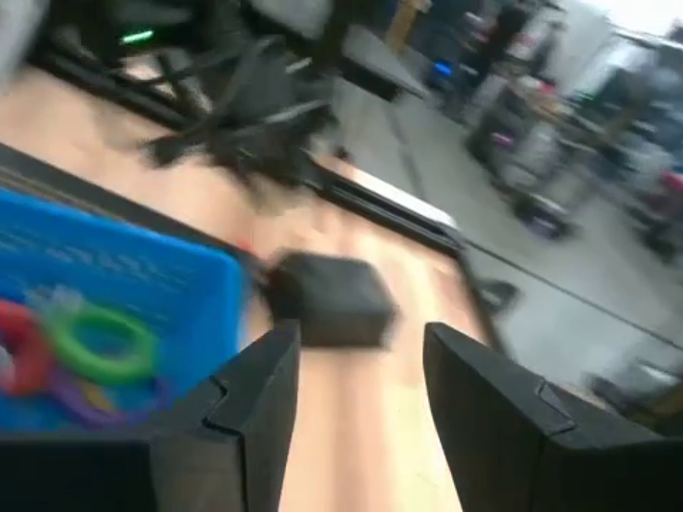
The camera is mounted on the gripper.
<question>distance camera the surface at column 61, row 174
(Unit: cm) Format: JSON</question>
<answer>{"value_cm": 29.0}</answer>
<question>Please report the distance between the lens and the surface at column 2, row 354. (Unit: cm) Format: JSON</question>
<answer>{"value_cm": 17.2}</answer>
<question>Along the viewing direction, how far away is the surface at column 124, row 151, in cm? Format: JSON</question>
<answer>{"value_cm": 57.3}</answer>
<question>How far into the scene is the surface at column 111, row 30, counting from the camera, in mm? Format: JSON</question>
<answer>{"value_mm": 317}</answer>
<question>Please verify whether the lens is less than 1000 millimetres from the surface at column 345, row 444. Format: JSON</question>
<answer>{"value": true}</answer>
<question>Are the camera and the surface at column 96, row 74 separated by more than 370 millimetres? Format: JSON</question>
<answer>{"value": true}</answer>
